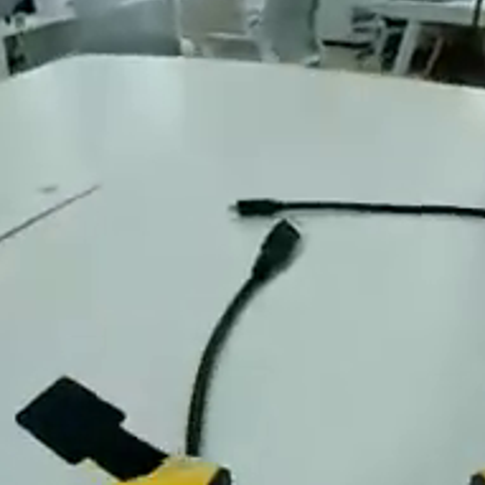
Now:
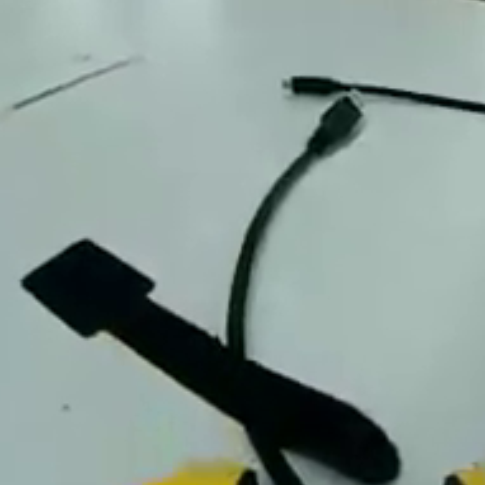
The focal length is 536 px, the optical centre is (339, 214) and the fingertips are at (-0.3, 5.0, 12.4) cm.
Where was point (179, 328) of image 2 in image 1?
[147, 454]
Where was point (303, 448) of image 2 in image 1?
out of view
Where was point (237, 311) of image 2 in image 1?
[194, 434]
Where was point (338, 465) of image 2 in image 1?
out of view
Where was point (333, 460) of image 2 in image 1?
out of view
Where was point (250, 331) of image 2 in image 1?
[205, 451]
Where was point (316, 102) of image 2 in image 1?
[260, 225]
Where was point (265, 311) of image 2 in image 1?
[218, 433]
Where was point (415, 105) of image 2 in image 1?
[358, 214]
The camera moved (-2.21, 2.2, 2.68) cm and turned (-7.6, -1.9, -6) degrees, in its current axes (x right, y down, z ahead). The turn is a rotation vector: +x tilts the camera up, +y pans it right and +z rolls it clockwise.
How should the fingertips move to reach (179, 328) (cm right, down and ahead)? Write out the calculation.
Same point in image 1: (147, 454)
Lens distortion: too large to triangulate
Depth by eye ≈ 16.6 cm
Right of the camera ≈ -5.2 cm
Down from the camera ≈ 3.7 cm
From the fingertips = (right, down, depth) - fingertips = (-5.2, 3.7, 16.6) - (-0.3, 5.0, 12.4) = (-4.9, -1.3, 4.2) cm
Is that point where the fingertips would close? no
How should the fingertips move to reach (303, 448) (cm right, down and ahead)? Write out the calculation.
Same point in image 1: out of view, so can't triangulate
Depth by eye ≈ 13.5 cm
Right of the camera ≈ -1.0 cm
Down from the camera ≈ 6.3 cm
From the fingertips = (right, down, depth) - fingertips = (-1.0, 6.3, 13.5) - (-0.3, 5.0, 12.4) = (-0.7, 1.3, 1.1) cm
Is that point where the fingertips would close? maybe
